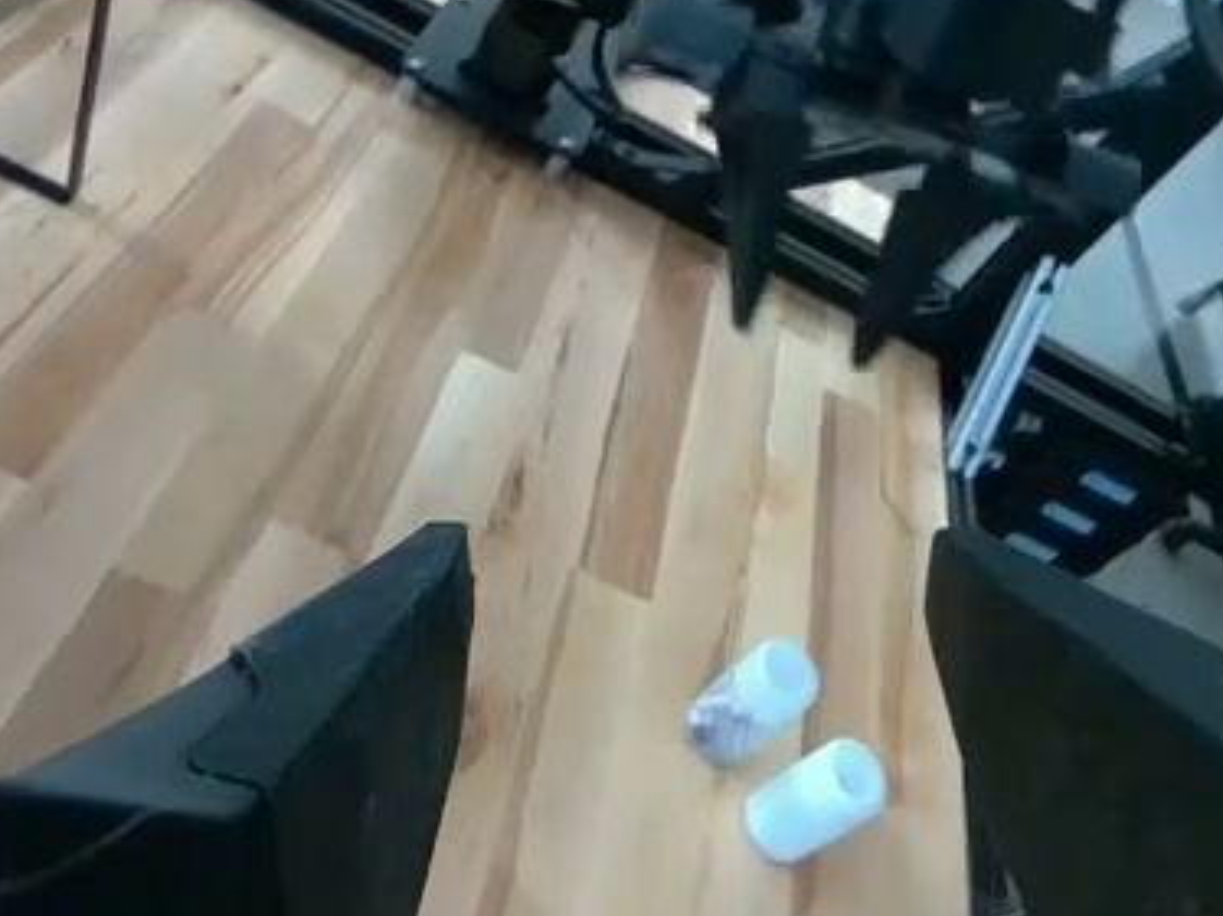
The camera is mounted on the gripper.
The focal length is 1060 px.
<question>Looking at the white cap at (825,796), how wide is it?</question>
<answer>approx. 0.034 metres</answer>
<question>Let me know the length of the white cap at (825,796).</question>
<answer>approx. 0.063 metres</answer>
